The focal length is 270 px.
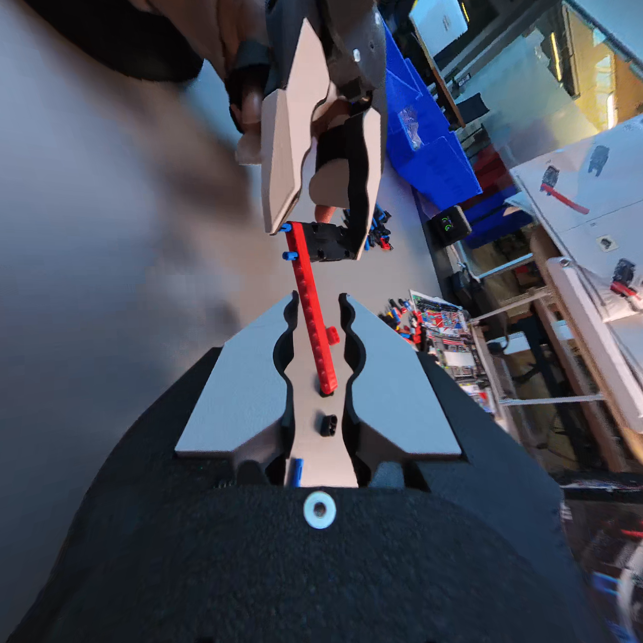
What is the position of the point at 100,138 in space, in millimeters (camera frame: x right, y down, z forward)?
(-126, -105, 154)

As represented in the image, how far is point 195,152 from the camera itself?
201mm

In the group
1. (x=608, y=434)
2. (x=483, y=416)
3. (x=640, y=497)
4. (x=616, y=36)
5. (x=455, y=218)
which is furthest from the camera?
(x=616, y=36)

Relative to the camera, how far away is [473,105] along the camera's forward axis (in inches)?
129.16

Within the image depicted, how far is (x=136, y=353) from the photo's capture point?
0.130 meters

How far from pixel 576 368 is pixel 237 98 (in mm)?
1904

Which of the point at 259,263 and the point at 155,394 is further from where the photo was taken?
the point at 259,263

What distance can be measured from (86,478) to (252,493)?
0.321 ft

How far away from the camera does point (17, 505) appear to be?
9.1cm

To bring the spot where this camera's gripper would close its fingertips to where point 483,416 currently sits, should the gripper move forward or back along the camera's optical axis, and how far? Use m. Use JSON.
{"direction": "back", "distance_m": 0.081}

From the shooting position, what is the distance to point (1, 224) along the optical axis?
0.370ft

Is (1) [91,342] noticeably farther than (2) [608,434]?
No

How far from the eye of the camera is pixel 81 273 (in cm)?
12.6

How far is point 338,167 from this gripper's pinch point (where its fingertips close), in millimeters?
114

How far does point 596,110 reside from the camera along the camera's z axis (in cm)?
377.2

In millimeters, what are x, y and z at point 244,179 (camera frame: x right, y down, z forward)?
(-65, -120, 229)

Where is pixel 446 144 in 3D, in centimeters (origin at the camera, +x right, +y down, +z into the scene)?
(23.7, -33.6, 51.1)

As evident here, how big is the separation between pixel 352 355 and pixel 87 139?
187mm

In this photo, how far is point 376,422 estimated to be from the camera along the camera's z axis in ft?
0.229

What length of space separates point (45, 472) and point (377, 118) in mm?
258

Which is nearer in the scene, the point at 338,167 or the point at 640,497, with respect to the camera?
the point at 338,167

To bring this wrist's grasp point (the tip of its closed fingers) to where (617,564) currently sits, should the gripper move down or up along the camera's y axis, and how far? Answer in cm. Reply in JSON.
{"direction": "down", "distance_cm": 31.2}

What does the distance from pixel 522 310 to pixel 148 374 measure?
274.9 cm

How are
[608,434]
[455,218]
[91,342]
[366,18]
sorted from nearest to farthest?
[91,342], [366,18], [455,218], [608,434]

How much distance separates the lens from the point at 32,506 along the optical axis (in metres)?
0.093

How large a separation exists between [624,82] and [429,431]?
6189mm

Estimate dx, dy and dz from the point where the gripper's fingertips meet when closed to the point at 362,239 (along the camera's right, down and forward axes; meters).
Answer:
(0.030, -0.045, 0.043)
